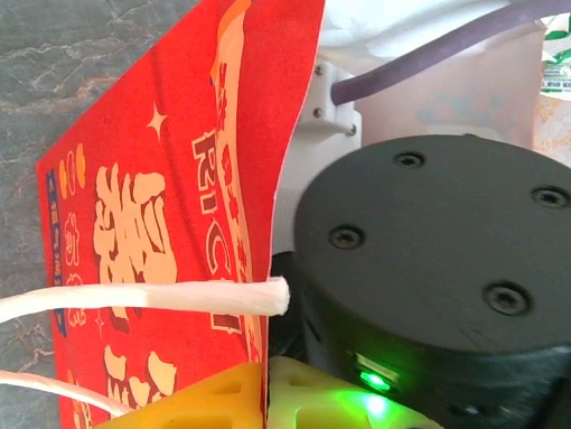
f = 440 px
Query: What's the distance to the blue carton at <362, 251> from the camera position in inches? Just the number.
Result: No blue carton in view
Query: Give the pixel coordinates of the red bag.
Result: <172, 229>
